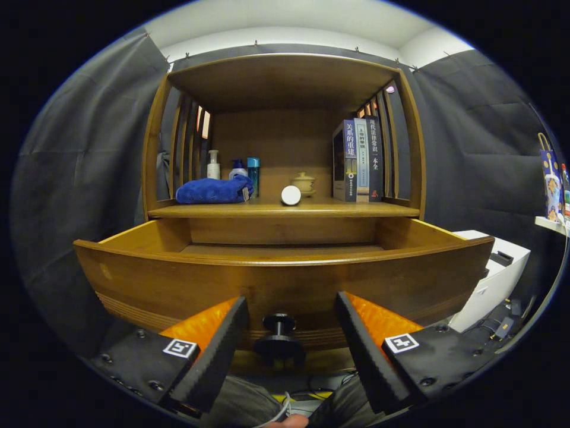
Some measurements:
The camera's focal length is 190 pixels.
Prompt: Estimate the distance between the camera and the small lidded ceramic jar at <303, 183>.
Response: 24.4 in, roughly.

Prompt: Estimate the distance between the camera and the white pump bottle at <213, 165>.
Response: 25.2 in, roughly.

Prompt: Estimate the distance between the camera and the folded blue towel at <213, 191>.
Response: 17.9 in, roughly.

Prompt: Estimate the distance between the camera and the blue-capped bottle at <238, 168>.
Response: 26.0 in, roughly.

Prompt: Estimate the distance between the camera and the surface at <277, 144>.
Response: 26.9 in, roughly.

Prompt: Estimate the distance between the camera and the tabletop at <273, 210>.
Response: 14.0 in, roughly.

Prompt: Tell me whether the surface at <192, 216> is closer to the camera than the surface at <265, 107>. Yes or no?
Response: yes

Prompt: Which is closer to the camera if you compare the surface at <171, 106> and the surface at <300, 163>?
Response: It looks like the surface at <300, 163> is nearer.

